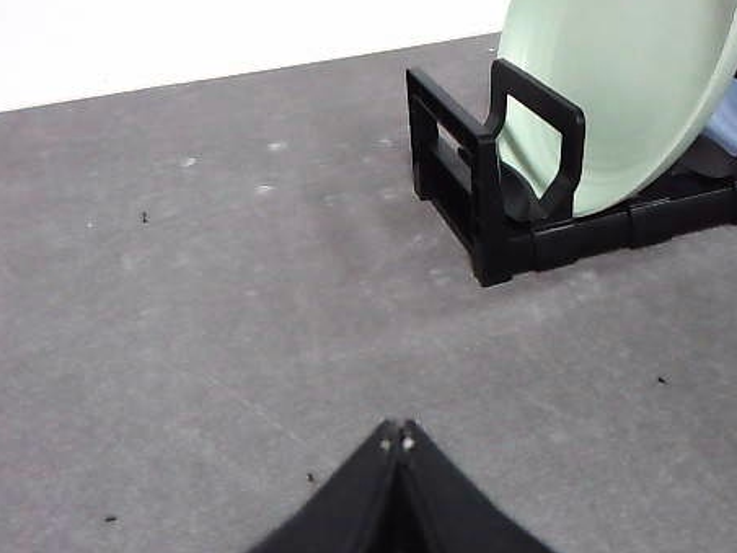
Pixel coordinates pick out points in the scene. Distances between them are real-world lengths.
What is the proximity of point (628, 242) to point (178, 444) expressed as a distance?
0.24m

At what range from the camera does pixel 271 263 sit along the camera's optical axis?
0.41m

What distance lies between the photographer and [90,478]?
0.29 m

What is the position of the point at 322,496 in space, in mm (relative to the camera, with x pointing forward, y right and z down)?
(100, -6, 30)

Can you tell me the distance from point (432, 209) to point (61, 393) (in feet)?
0.74

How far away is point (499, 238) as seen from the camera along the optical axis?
0.36 meters

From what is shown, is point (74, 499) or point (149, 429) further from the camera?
point (149, 429)

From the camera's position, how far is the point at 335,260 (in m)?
0.41

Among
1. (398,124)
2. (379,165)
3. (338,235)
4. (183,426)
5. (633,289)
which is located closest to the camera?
(183,426)

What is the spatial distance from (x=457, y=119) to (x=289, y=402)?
15.8cm

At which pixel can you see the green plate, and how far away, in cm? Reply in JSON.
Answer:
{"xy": [630, 51], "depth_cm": 38.8}

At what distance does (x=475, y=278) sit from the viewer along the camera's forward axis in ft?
1.24

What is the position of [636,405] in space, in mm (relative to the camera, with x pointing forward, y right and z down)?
(285, 105, 50)

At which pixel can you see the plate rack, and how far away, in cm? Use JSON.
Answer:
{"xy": [516, 198], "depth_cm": 38.4}

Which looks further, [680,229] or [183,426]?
[680,229]

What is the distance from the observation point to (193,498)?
0.27 metres

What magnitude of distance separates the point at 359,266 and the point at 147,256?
0.13m

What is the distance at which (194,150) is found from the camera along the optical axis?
55.9 centimetres

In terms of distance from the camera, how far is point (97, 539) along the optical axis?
26.3 cm
